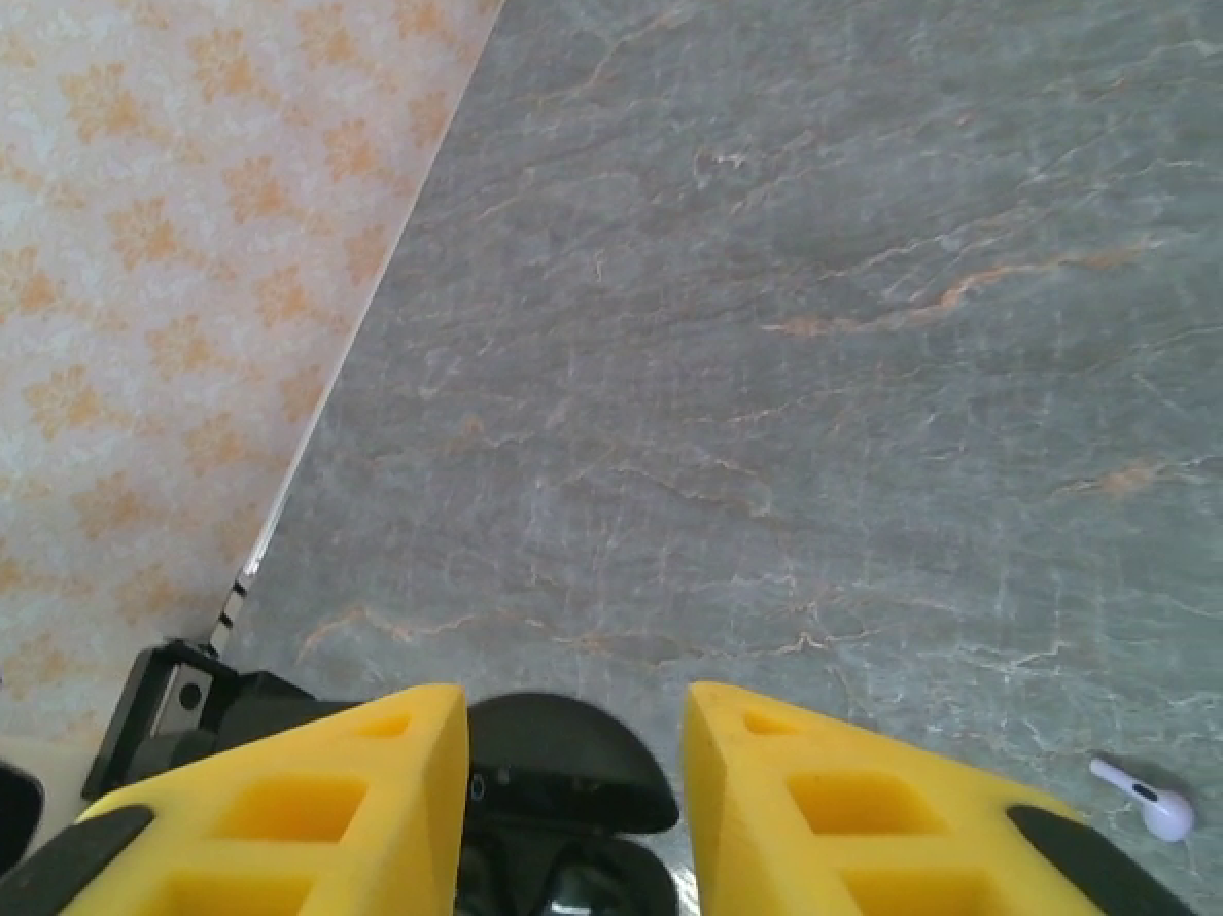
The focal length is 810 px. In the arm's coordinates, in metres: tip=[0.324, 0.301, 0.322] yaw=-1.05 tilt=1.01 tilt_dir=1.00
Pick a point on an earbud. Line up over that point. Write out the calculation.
Earbud: at (1170, 818)
Where the gripper would land: (1030, 738)
Error right in the picture ≈ 0.040 m
Error up in the picture ≈ -0.026 m
Picture right, in the arm's axes = (cos(yaw), sin(yaw)) = (cos(-1.05), sin(-1.05)) = (0.498, -0.867)
Picture up, in the arm's axes = (-sin(yaw), cos(yaw)) = (0.867, 0.498)
Move = error right * picture right + error up * picture up = 0.040 * (0.498, -0.867) + (-0.026) * (0.867, 0.498) = (-0.003, -0.048) m
New position = tip + move = (0.324, 0.301) + (-0.003, -0.048) = (0.321, 0.253) m
Length of the move = sqrt((-0.003)^2 + (-0.048)^2) = 0.048 m
Lined up before moving (within 0.02 m)? 0.048 >= 0.02, so no
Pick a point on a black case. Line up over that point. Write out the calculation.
Black case: at (567, 781)
Where the gripper would land: (1030, 738)
Error right in the picture ≈ -0.024 m
Error up in the picture ≈ -0.008 m
Picture right, in the arm's axes = (cos(yaw), sin(yaw)) = (cos(-1.05), sin(-1.05)) = (0.498, -0.867)
Picture up, in the arm's axes = (-sin(yaw), cos(yaw)) = (0.867, 0.498)
Move = error right * picture right + error up * picture up = -0.024 * (0.498, -0.867) + (-0.008) * (0.867, 0.498) = (-0.019, 0.017) m
New position = tip + move = (0.324, 0.301) + (-0.019, 0.017) = (0.305, 0.318) m
Length of the move = sqrt((-0.019)^2 + 0.017^2) = 0.025 m
Lined up before moving (within 0.02 m)? 0.025 >= 0.02, so no
